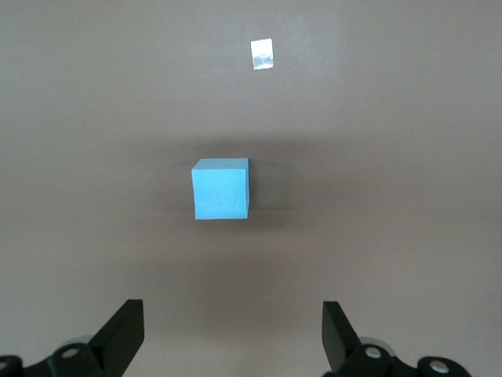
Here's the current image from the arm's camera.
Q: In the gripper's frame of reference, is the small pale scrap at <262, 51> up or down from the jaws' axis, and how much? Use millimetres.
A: The gripper should go 207 mm up.
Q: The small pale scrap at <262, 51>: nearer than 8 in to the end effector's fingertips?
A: no
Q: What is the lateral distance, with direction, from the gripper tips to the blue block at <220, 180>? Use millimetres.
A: From here, 26 mm to the left.
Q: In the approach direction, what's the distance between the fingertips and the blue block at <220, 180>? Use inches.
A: Still 7.0 in.
